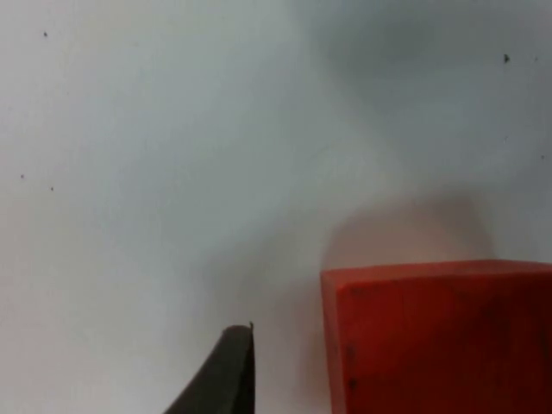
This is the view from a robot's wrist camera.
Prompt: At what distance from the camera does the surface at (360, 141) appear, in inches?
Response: 5.6 inches

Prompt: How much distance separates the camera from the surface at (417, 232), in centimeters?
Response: 14.1 centimeters

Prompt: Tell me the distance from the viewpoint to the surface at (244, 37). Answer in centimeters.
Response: 14.6 centimeters

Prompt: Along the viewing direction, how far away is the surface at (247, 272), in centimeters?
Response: 14.1 centimeters

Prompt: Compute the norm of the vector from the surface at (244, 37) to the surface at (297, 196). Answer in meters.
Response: 0.047 meters

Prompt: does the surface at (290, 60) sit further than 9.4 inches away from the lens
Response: no

